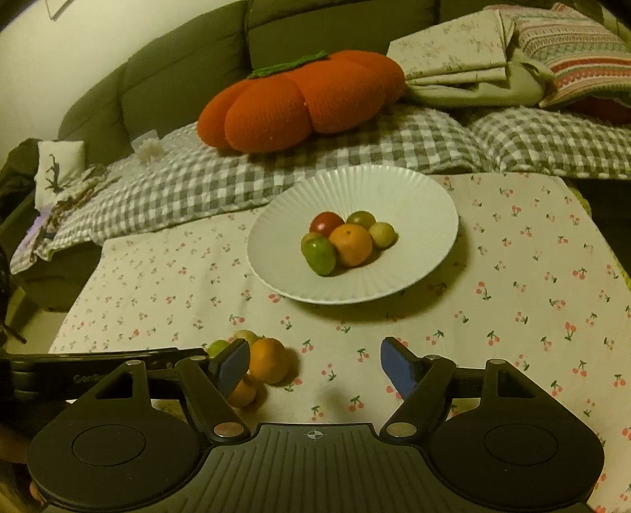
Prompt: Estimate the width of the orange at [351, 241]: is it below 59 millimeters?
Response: Yes.

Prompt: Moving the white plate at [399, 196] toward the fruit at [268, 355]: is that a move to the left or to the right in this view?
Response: left

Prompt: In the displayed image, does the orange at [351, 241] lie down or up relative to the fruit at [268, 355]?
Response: up

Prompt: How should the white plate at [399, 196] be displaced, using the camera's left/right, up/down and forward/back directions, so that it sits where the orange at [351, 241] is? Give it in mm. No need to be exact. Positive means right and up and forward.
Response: (-62, -57, -48)

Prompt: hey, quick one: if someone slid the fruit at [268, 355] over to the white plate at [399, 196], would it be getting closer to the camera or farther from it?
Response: farther

